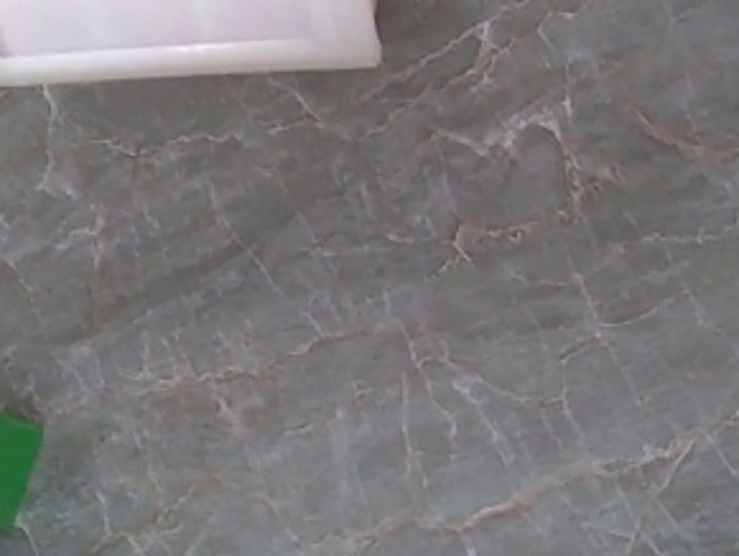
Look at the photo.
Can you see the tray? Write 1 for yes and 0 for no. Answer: 1
